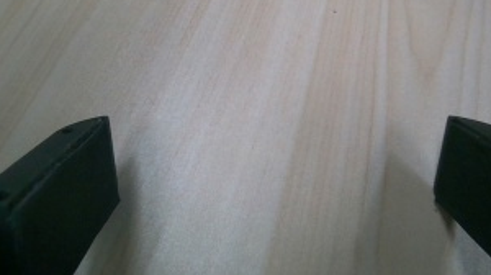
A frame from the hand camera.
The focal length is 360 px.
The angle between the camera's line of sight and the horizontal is 67 degrees.
